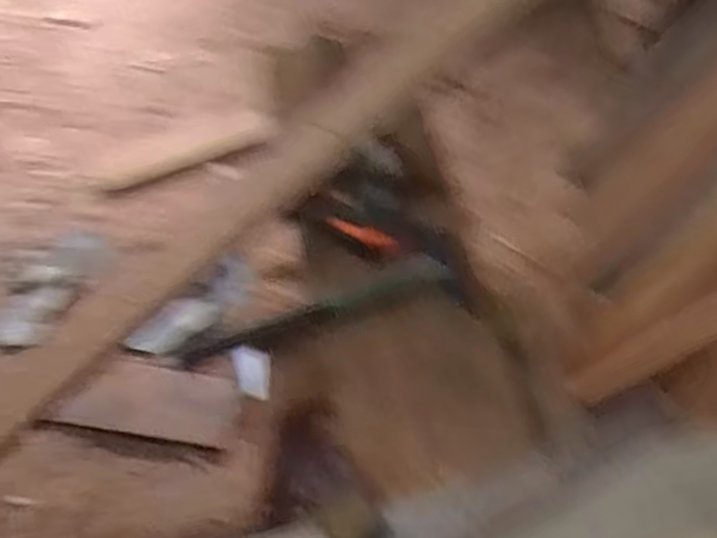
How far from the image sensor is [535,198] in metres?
1.700

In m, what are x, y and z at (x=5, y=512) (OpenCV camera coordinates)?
(-0.548, 0.379, 1.314)

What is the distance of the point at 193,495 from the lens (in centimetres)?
135.9

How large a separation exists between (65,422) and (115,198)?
16.68 inches

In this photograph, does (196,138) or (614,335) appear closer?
(614,335)

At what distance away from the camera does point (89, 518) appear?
133.0 centimetres

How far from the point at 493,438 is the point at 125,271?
978 millimetres

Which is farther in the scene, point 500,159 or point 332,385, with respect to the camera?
point 500,159

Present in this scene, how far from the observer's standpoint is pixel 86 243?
1511 mm

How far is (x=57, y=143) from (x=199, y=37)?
13.98 inches

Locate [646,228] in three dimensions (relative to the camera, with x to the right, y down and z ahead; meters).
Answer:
(0.485, -0.069, 1.391)

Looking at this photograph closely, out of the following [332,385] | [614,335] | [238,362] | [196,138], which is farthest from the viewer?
[196,138]

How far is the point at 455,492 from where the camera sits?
0.647 meters

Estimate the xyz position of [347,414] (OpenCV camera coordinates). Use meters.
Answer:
(-0.009, 0.121, 0.695)

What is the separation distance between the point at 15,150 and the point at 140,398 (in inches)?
22.32

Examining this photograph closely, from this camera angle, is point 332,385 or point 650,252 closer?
point 332,385

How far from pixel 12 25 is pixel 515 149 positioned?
102.8 centimetres

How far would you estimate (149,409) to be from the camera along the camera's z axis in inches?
54.50

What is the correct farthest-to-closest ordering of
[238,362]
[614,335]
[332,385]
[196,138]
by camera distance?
[196,138] > [238,362] > [614,335] > [332,385]

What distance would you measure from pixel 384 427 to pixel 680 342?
59.0 centimetres

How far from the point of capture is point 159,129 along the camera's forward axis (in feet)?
5.389

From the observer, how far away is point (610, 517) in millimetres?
627

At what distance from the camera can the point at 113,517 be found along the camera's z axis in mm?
1338
